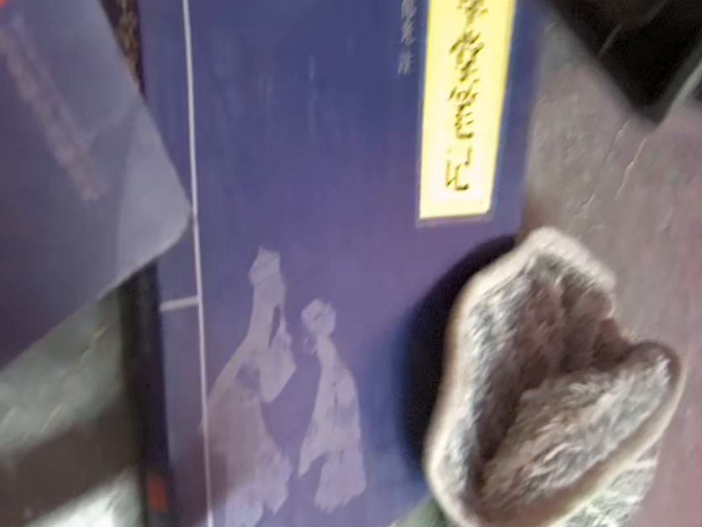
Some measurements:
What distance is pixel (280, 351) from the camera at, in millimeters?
123 millimeters
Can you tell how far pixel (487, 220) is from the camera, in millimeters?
187 millimeters
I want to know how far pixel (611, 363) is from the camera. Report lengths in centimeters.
20.1 centimeters
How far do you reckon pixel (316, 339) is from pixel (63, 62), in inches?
3.4 inches
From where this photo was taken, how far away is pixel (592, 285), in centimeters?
22.3 centimeters
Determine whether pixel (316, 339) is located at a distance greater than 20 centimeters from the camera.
no
